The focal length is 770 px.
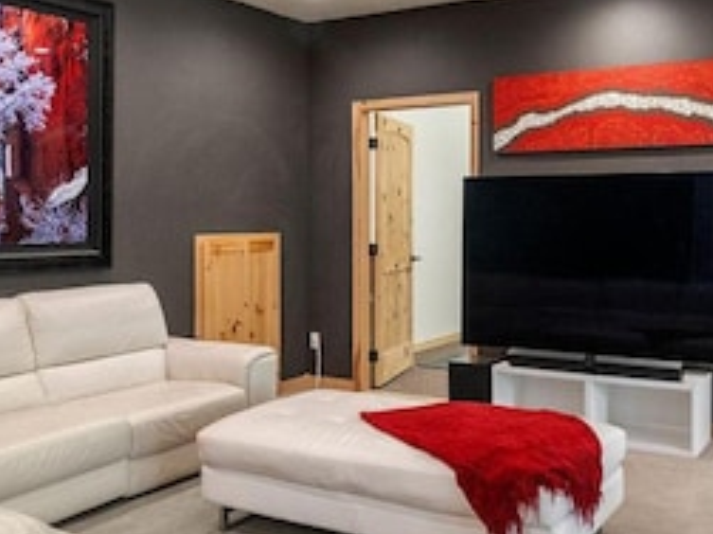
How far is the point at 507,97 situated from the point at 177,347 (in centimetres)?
243

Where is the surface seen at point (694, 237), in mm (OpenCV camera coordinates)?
(1824, -160, 3905)

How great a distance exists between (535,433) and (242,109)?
134 inches

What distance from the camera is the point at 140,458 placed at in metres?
3.62

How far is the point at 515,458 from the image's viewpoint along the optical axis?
8.16 feet

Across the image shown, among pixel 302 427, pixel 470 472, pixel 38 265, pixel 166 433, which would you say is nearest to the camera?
pixel 470 472

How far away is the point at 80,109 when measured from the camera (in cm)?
447

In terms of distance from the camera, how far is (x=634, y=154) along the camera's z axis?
435cm

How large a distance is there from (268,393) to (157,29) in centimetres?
229

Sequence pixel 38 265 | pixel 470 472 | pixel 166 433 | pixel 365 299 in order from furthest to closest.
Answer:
pixel 365 299
pixel 38 265
pixel 166 433
pixel 470 472

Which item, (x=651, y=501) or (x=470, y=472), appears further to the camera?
(x=651, y=501)

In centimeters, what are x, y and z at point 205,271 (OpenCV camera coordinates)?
(-90, 2, 514)

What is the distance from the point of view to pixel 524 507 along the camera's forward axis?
2397 mm

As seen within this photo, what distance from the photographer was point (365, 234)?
18.1 ft

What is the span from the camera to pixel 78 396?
3.99m

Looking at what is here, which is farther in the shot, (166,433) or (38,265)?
(38,265)

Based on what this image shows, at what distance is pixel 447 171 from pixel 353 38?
197cm

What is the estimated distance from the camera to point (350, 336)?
18.5 ft

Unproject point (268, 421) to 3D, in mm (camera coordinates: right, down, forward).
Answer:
(-316, 605, 3182)

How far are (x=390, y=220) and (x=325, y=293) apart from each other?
2.56 feet

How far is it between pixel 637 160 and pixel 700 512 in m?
2.10

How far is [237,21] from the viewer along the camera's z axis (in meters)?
5.29

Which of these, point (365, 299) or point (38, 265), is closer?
point (38, 265)
